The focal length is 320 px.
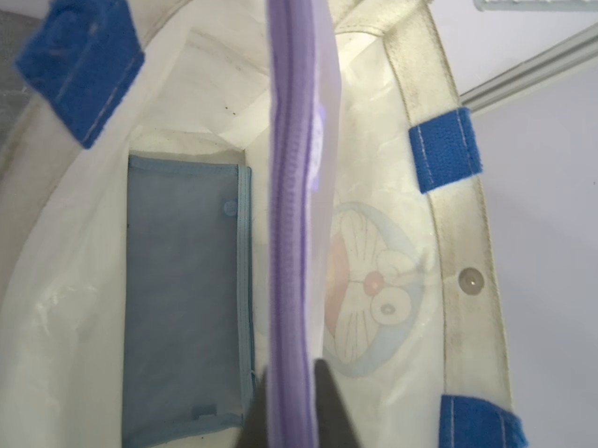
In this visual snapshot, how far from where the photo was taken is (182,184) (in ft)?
0.970

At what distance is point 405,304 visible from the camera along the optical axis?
0.205 m

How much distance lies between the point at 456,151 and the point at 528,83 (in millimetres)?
447

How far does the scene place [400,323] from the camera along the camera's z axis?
7.98 inches

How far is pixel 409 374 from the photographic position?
7.39 inches

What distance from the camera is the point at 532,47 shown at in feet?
1.483

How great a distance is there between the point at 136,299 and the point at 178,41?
20.2 centimetres

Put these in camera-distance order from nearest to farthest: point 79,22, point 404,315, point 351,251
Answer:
point 79,22
point 404,315
point 351,251

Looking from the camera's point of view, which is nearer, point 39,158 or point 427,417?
point 39,158

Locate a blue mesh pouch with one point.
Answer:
(182,284)

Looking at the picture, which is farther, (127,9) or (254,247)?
(254,247)

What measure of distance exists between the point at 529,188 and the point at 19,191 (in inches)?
24.77

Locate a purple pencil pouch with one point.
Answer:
(290,168)

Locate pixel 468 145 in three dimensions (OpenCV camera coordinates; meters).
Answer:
(0.096, -0.042, 0.181)

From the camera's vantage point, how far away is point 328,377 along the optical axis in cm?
8.8

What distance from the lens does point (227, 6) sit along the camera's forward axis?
141 mm

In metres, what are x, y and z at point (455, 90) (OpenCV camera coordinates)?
(0.089, -0.072, 0.180)

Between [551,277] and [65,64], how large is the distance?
639 millimetres

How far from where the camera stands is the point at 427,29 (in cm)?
17.5
